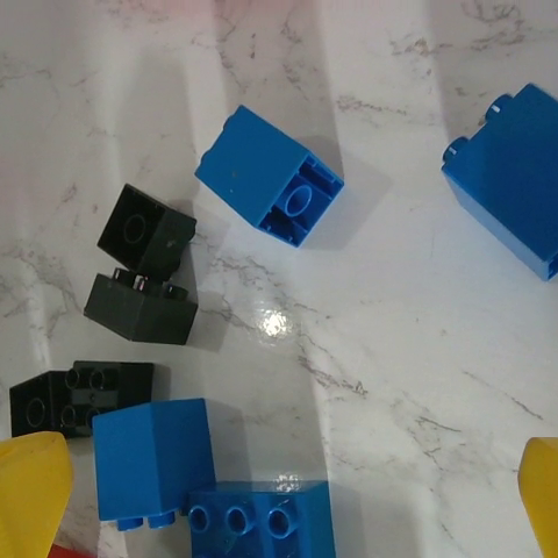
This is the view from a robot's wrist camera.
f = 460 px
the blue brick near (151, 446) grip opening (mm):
43
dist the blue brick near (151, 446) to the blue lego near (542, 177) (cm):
15
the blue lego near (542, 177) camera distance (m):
0.12
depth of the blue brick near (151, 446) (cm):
16
